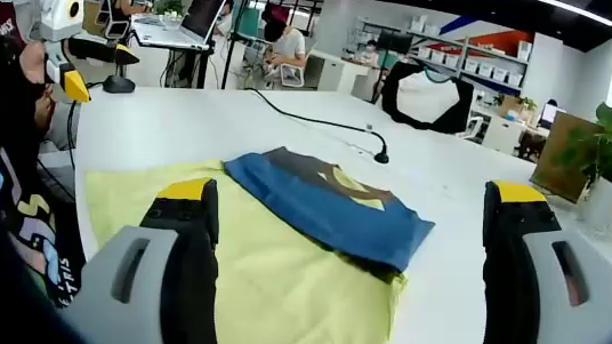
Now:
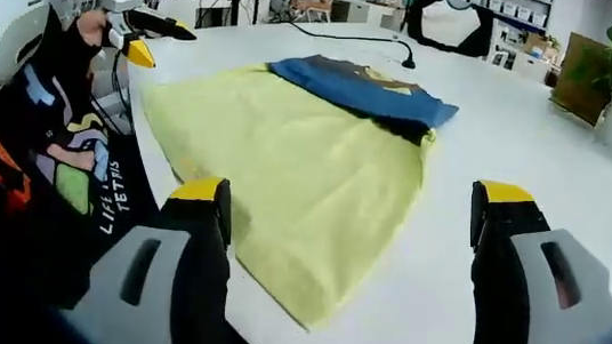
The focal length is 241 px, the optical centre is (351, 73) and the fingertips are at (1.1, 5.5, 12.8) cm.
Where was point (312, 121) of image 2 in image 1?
[270, 256]
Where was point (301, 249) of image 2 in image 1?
out of view
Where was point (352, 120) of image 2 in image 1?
[315, 254]
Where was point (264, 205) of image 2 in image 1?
out of view
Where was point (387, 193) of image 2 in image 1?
out of view
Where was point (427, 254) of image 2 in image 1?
out of view
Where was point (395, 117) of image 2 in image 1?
[363, 256]
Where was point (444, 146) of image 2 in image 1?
[417, 282]
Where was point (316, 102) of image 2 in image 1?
[276, 225]
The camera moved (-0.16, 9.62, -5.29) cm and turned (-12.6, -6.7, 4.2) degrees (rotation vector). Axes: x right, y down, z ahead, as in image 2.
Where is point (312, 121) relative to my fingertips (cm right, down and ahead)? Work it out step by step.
In image 1: (270, 256)
Lens distortion: too large to triangulate
Depth by eye ≈ 29.6 cm
Right of the camera ≈ -5.0 cm
Down from the camera ≈ 6.0 cm
Offset = (right, down, depth) − fingertips = (-5.0, 6.0, 29.6) − (1.1, 5.5, 12.8) = (-6.1, 0.5, 16.8) cm
Would closing now pinch that exact spot? no
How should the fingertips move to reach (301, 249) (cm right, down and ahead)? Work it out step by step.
In image 1: out of view, so can't triangulate
Depth by eye ≈ 13.2 cm
Right of the camera ≈ -3.5 cm
Down from the camera ≈ 12.2 cm
Offset = (right, down, depth) − fingertips = (-3.5, 12.2, 13.2) − (1.1, 5.5, 12.8) = (-4.6, 6.7, 0.4) cm
Would closing now pinch that exact spot? no
